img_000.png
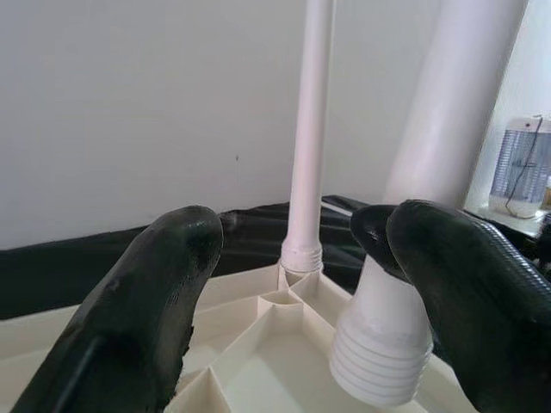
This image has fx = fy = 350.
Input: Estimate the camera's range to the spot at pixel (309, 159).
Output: 40.1 cm.
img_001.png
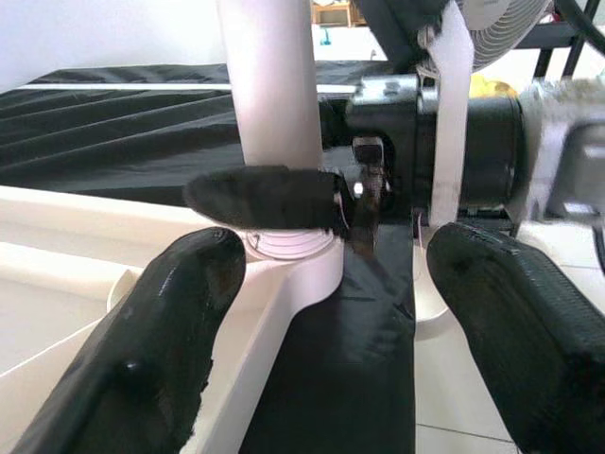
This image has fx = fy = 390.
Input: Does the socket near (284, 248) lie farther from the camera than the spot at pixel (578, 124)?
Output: Yes.
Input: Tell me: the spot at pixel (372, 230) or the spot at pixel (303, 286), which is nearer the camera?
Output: The spot at pixel (372, 230).
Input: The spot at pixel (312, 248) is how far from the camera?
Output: 19.9 cm.
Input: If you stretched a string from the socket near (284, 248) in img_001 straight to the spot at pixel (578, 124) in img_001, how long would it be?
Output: 13.3 cm.
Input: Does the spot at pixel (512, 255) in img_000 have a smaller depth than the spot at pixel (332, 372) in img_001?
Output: Yes.
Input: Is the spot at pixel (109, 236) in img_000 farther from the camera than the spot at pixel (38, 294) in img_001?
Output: Yes.
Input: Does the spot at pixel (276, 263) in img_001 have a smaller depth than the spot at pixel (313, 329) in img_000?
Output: Yes.
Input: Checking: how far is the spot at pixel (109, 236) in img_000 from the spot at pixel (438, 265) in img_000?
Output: 58.2 cm.
